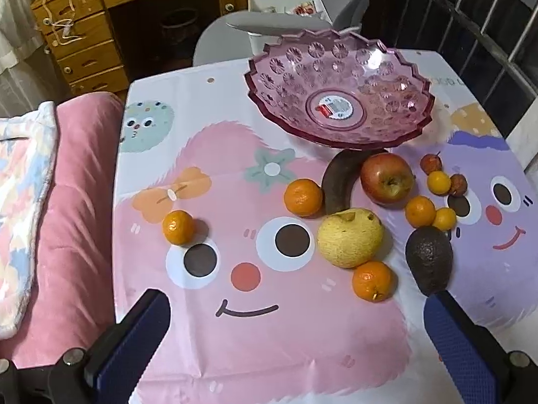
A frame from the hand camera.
<question>Which way, left or right, should you tell someone standing in front of the camera and facing it to turn so the dark green avocado is straight ahead?
[A] left
[B] right</question>
<answer>A</answer>
<question>If you pull the dark green avocado toward the centre of the photo, on which side of it are you, right or left?
[A] left
[B] right</question>
<answer>A</answer>
<question>Is more or less of the small orange mandarin located at <373, 280> found on the photo's left half than on its right half?
[A] less
[B] more</question>
<answer>A</answer>
